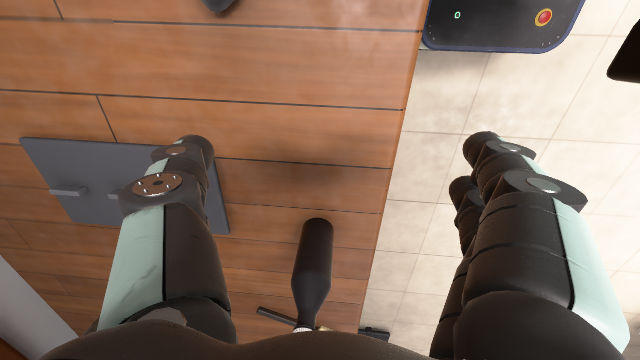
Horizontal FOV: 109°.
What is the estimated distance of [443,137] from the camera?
1.23 meters

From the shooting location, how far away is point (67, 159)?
1.400 ft

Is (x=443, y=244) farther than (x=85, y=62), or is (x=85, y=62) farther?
(x=443, y=244)

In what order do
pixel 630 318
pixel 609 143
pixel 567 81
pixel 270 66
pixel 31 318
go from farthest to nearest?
pixel 630 318
pixel 609 143
pixel 567 81
pixel 31 318
pixel 270 66

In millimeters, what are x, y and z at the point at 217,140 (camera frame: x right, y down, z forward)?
(-177, -68, 398)

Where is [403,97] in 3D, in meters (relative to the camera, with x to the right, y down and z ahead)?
(0.123, -0.122, 0.339)

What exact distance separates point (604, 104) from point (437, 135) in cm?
74.0

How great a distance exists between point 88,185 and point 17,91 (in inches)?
7.07

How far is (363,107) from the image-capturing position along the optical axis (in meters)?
0.35

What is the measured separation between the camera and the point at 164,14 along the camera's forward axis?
0.31 m

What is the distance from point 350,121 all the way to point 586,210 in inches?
73.57

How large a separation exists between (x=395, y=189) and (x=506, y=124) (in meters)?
0.64

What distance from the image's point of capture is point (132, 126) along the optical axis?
15.65 inches

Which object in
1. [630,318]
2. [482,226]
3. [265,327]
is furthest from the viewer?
[630,318]

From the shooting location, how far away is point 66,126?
40.8 cm

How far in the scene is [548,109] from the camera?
1115mm

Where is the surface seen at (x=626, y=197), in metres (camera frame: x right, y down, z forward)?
(1.749, 0.100, 1.312)

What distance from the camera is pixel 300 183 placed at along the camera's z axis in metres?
0.43

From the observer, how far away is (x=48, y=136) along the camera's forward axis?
16.59 inches

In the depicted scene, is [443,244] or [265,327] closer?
[265,327]

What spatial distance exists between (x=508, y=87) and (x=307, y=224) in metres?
1.23

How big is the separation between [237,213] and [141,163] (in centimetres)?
19.2

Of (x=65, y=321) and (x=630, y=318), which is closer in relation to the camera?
(x=65, y=321)
